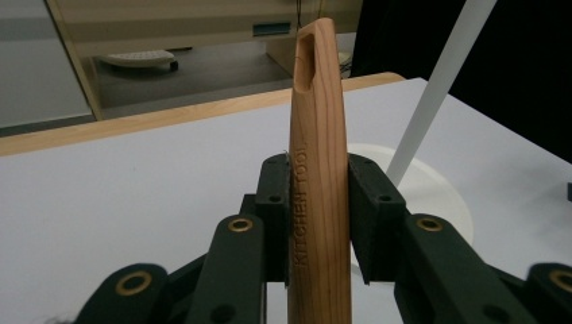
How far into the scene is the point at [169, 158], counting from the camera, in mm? It's about 386 millimetres away.
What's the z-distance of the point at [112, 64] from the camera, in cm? Maybe 164.5 centimetres.
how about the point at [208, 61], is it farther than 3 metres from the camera No.
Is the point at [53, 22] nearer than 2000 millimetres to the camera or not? Yes.
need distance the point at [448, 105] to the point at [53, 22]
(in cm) roughly 132.1 centimetres
